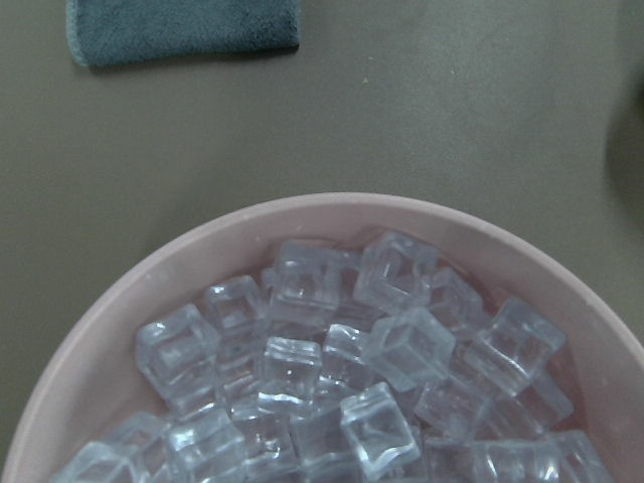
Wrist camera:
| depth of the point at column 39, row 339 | 240 mm |
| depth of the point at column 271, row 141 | 249 mm |
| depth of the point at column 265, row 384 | 181 mm |
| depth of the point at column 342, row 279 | 173 mm |
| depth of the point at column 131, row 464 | 157 mm |
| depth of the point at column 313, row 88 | 252 mm |
